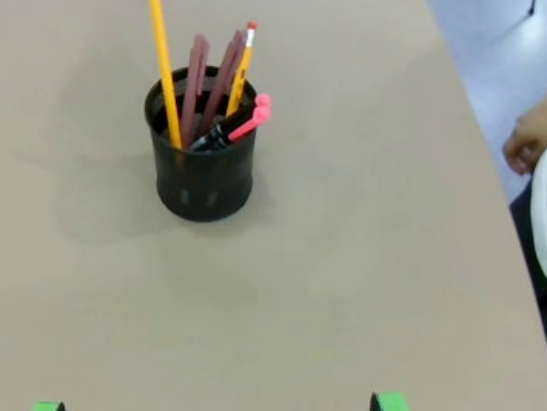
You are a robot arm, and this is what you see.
**Question:** How far off is point x=176, y=16 from whoever took this picture?
A. 58.5 cm
B. 35.0 cm
C. 20.9 cm
**Answer:** A

**Question:** Please report the distance between the lens and point x=34, y=373.
A. 18.4 cm
B. 38.1 cm
**Answer:** B

**Question:** Can you tell me which is farther away, point x=259, y=202 or point x=173, y=371?
A. point x=173, y=371
B. point x=259, y=202
**Answer:** B

**Question:** What depth does the camera see point x=5, y=34 at?
A. 55.6 cm
B. 34.4 cm
**Answer:** A

**Question:** Point x=133, y=364 from point x=176, y=16, distance?
A. 9.7 cm
B. 37.7 cm
C. 19.1 cm
D. 74.4 cm
**Answer:** B

